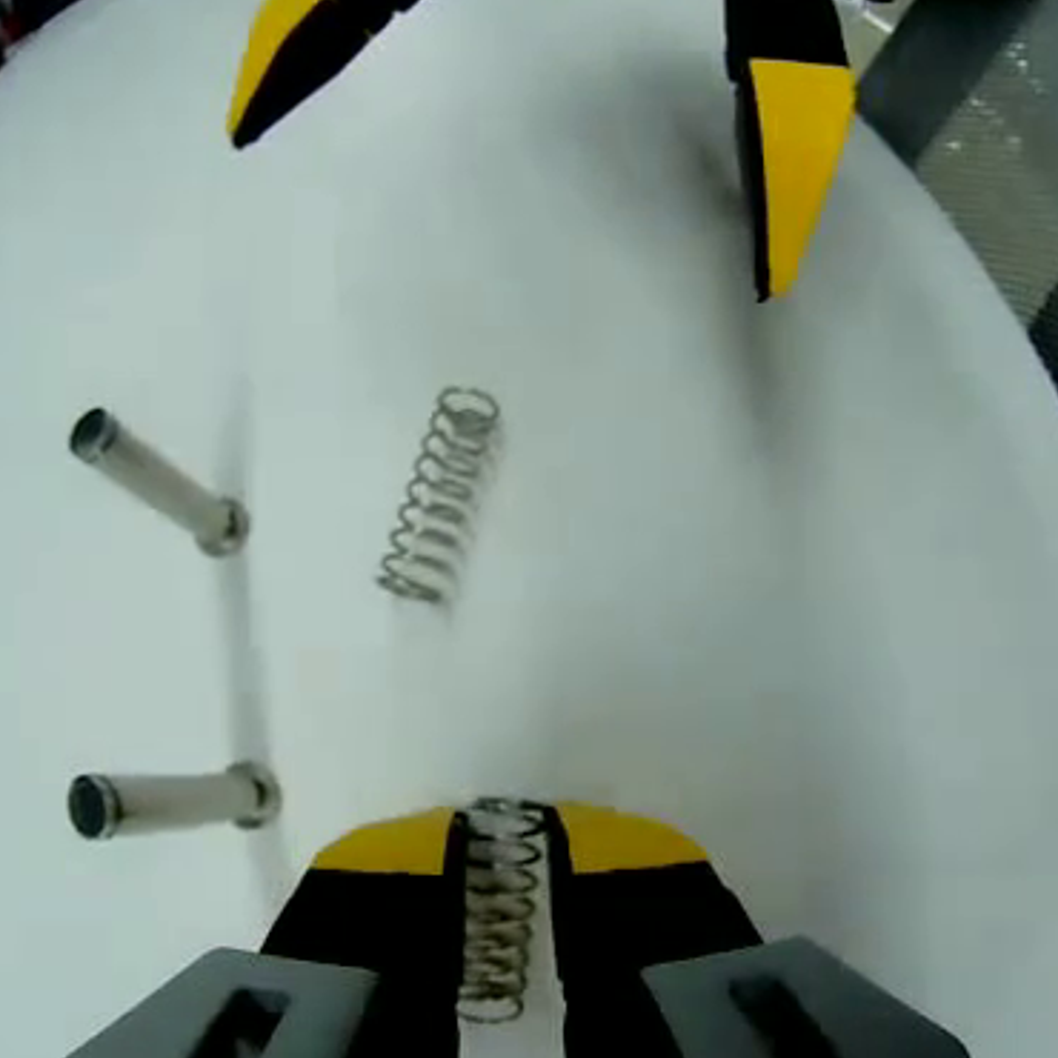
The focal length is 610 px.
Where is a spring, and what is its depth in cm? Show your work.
Location: (436, 516)
Edges: (408, 485), (477, 504)
Size in pixels = √((477 - 408)² + (504 - 485)²) = 72 px
Real size ≈ 1.8 cm
Depth = focal length · real size / size in pixels = 610 · 1.8 / 72 = 15.2 cm
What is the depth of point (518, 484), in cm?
14.7
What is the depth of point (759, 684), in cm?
12.2
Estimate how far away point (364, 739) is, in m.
0.130
